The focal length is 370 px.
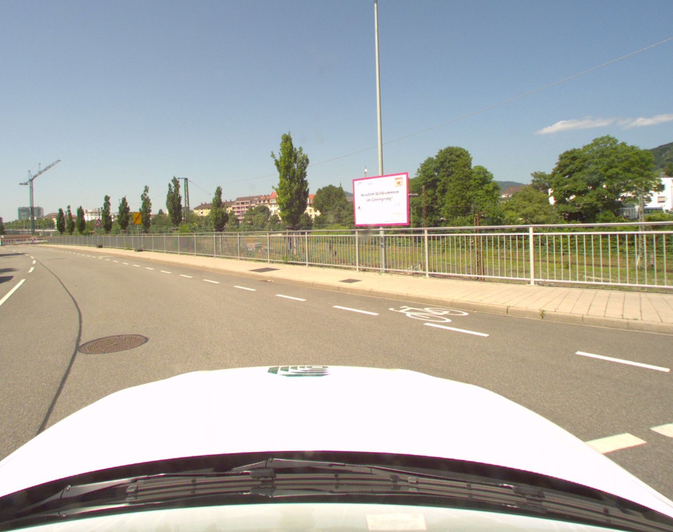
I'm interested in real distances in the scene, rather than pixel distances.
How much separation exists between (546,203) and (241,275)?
7991 centimetres

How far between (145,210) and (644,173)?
8074 cm

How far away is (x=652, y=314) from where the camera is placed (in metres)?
6.12

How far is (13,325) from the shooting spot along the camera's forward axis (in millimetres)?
6043

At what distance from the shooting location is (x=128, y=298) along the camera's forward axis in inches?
327

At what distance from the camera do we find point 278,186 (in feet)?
50.9

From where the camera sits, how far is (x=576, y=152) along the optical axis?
74632mm

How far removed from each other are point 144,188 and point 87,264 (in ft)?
47.3

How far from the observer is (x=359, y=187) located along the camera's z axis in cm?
1191

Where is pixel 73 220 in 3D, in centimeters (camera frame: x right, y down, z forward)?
(-4230, -696, 5451)

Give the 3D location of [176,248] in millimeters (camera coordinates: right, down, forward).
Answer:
(-10339, -1069, 22708)

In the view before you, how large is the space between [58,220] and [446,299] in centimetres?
7275

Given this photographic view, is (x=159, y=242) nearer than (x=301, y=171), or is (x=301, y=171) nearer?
(x=301, y=171)

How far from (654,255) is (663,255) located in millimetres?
123

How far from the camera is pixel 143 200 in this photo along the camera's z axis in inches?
1205

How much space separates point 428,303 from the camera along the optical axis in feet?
25.8

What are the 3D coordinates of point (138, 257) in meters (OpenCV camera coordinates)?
(-12.17, -0.48, 21.53)

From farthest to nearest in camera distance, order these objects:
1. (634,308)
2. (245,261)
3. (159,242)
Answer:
(159,242)
(245,261)
(634,308)

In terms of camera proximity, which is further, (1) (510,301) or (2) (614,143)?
(2) (614,143)

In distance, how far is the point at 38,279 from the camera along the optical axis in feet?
39.0

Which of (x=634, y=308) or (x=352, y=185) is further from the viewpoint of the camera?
(x=352, y=185)

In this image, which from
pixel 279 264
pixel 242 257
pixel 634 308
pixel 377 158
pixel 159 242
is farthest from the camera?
pixel 159 242

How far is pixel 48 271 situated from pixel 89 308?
10.2 m
